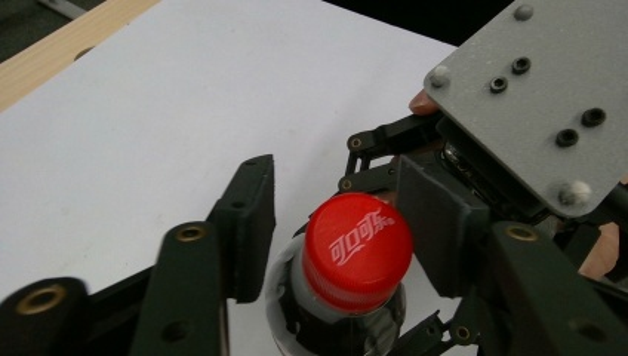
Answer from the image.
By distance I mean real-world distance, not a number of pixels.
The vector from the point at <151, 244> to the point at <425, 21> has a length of 0.521m.
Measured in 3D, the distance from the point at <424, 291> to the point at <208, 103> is 0.285m.
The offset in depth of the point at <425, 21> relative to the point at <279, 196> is 0.229m.
